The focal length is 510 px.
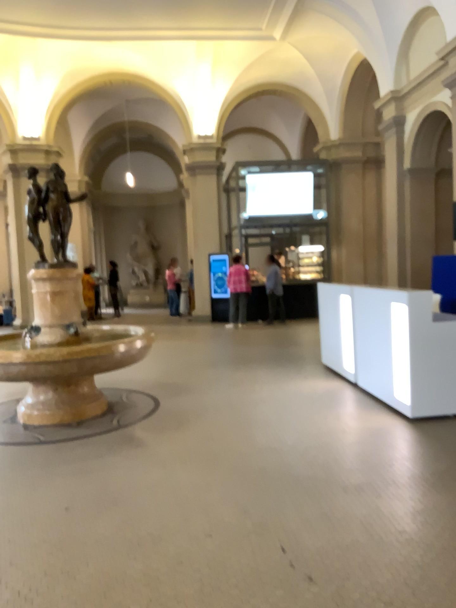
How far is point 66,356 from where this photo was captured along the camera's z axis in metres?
4.71

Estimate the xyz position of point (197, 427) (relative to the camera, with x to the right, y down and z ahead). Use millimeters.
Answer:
(-287, 1131, 4625)

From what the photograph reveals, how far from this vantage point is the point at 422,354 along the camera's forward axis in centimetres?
447

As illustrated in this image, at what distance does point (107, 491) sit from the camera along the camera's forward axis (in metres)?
3.35

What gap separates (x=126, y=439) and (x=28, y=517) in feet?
4.47

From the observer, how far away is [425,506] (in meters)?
3.01

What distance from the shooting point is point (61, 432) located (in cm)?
453

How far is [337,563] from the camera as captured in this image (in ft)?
8.07

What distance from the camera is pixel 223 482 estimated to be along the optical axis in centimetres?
344

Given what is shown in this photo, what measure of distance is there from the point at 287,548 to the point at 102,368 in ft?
8.54

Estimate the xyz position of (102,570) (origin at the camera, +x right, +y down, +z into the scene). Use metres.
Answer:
(-0.61, 1.30, 2.48)

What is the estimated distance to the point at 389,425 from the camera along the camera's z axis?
176 inches

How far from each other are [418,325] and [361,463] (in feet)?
4.63

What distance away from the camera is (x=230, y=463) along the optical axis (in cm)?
378

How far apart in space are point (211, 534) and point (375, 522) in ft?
2.97

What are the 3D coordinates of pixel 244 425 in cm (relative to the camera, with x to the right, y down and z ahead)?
(14, 111, 464)
